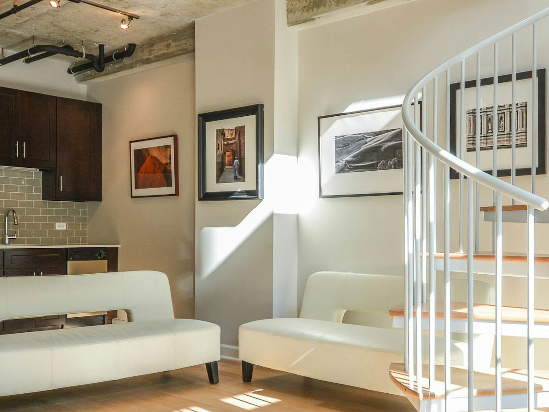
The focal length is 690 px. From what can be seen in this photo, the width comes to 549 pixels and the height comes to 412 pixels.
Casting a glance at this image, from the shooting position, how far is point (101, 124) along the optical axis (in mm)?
7333

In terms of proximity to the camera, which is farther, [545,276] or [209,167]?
[209,167]

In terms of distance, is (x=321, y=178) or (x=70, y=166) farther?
(x=70, y=166)

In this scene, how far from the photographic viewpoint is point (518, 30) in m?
3.72

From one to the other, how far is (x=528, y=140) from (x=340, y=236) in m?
1.59

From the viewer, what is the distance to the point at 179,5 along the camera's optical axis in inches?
220

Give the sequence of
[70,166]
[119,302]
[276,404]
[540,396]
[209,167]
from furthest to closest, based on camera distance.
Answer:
1. [70,166]
2. [209,167]
3. [119,302]
4. [276,404]
5. [540,396]

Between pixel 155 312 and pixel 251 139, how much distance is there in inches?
60.4

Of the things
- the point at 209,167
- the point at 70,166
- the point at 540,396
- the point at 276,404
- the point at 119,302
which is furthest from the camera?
the point at 70,166

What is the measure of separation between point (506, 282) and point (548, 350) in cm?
45

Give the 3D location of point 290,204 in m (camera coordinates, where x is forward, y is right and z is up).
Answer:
(5.41, 0.13, 0.01)

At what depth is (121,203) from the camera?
7.05 metres

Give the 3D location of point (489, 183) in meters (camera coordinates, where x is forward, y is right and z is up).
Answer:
(2.31, 0.73, 0.08)

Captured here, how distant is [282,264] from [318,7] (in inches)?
77.3

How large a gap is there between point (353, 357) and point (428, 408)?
133 centimetres

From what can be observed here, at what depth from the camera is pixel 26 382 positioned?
379 centimetres

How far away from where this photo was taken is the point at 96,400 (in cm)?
411

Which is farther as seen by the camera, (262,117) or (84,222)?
(84,222)

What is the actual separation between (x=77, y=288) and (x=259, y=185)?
5.11 ft

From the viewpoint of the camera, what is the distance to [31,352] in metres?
3.81

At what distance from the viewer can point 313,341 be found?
415 cm

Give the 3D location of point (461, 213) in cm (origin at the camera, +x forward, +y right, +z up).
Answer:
(327, 89, -4)

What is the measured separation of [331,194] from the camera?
5161 millimetres
